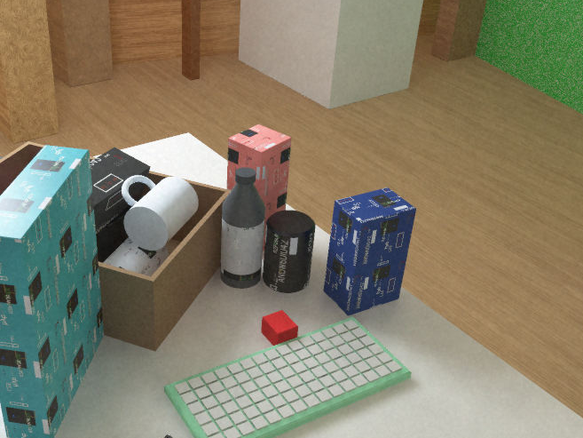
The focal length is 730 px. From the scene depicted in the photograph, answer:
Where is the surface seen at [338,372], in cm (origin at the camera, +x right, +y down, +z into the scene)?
(6.2, 20.2, 96.6)

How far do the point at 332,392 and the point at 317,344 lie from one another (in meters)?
0.094

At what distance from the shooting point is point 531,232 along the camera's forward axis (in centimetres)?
264.7

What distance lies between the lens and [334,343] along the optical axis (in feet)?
3.326

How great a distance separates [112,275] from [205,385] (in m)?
0.188

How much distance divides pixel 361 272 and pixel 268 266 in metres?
0.147

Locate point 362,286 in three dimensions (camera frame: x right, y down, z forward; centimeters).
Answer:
(10.4, 9.9, 107.5)

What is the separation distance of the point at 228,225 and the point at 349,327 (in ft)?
0.752

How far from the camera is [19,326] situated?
0.754 m

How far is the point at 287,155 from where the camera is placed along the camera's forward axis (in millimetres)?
1167

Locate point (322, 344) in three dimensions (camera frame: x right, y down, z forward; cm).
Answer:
(4.3, 17.2, 101.0)

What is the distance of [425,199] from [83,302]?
6.701 feet

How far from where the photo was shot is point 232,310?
1082 millimetres

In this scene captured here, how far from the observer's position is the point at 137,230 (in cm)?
104.7

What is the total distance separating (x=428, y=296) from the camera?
2.280m

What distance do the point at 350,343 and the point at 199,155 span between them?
62.8 cm

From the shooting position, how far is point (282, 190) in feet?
3.918

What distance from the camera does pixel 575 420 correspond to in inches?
37.48
